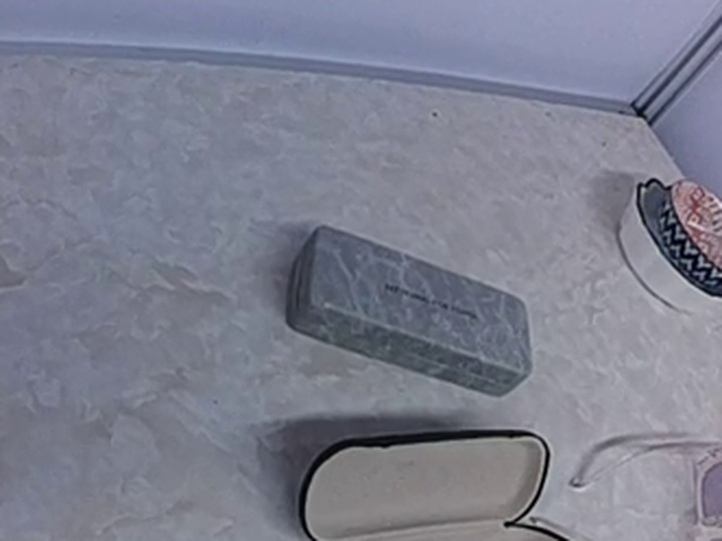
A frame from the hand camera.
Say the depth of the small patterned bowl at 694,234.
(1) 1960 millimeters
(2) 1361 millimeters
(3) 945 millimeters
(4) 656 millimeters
(4) 656 millimeters
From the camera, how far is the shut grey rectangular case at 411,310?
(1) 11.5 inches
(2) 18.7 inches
(2) 18.7 inches
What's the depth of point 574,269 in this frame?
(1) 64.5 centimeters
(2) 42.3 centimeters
(1) 64.5 centimeters
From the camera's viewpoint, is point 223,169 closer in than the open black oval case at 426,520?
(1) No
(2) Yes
(1) No
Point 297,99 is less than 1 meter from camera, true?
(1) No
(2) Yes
(2) Yes
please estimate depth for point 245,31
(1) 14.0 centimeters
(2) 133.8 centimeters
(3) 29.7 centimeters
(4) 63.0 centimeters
(4) 63.0 centimeters
